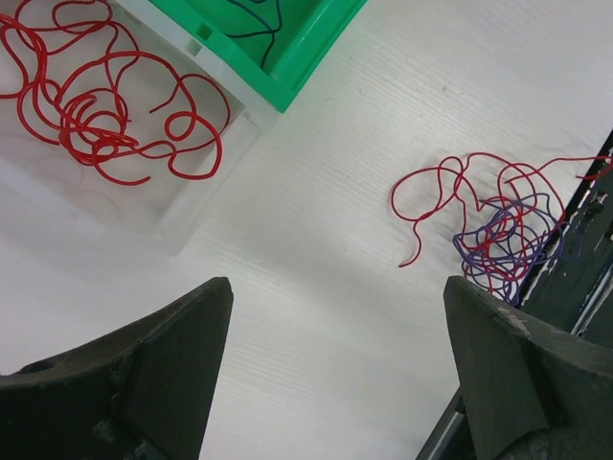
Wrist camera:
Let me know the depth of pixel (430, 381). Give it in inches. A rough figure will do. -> Approx. 14 inches
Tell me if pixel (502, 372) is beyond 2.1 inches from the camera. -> Yes
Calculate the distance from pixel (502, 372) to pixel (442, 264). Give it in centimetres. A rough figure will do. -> Approx. 26 centimetres
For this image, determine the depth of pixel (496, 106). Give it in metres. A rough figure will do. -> Approx. 0.32 metres
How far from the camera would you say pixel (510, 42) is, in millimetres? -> Approx. 309 millimetres
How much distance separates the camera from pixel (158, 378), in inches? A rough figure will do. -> Approx. 4 inches
